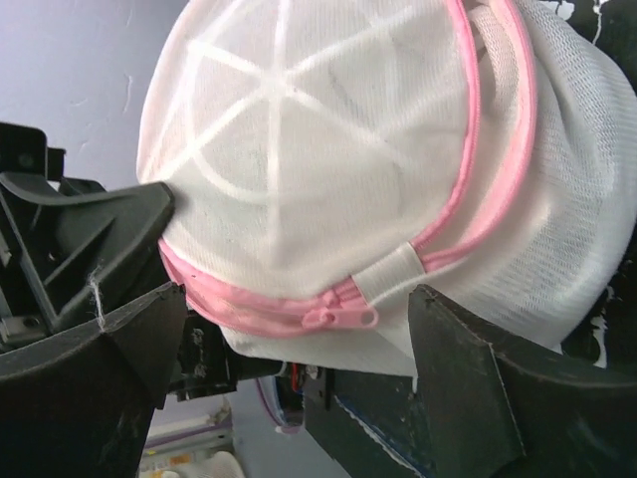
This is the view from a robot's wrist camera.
Estimate the straight-line distance from the gripper tips to the laundry bag at pixel 394,141. Report lengths in inches. Answer in a sentence. -> The Euclidean distance from the gripper fingertips to the laundry bag at pixel 394,141 is 2.5 in.
